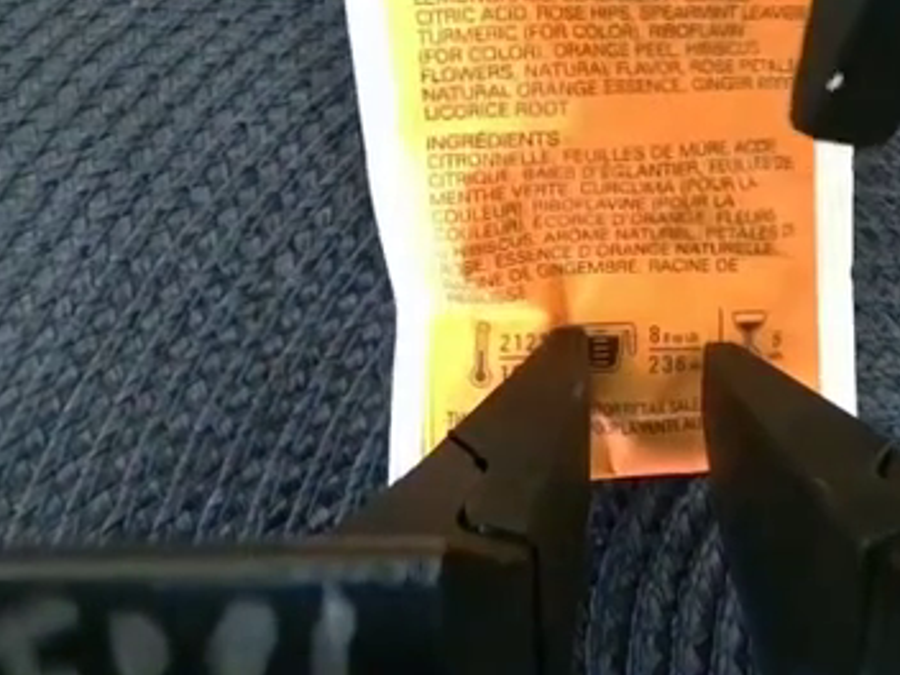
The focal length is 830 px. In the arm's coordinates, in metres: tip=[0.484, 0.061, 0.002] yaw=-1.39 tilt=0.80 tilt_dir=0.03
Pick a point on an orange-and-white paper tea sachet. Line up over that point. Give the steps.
Orange-and-white paper tea sachet: at (607, 182)
Spot straight below the gripper: (651, 374)
Error right in the picture ≈ -0.008 m
Error up in the picture ≈ 0.021 m
Picture right, in the arm's axes = (cos(yaw), sin(yaw)) = (cos(-1.39), sin(-1.39)) = (0.180, -0.984)
Picture up, in the arm's axes = (-sin(yaw), cos(yaw)) = (0.984, 0.180)
Move = error right · picture right + error up · picture up = -0.008 · (0.180, -0.984) + 0.021 · (0.984, 0.180) = (0.019, 0.012) m
New position = tip + move = (0.484, 0.061) + (0.019, 0.012) = (0.503, 0.073) m
Length of the move = √(0.019² + 0.012²) = 0.022 m
Already lined up (within 0.02 m)? 0.022 ≥ 0.02, so no
